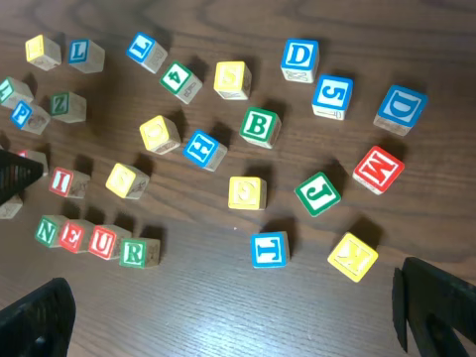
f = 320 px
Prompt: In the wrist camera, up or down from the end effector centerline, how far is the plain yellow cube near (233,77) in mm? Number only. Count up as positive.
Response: 28

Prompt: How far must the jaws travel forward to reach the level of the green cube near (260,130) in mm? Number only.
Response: 227

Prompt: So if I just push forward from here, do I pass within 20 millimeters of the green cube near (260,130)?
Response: no

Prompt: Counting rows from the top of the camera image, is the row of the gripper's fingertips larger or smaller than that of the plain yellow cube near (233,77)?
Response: larger

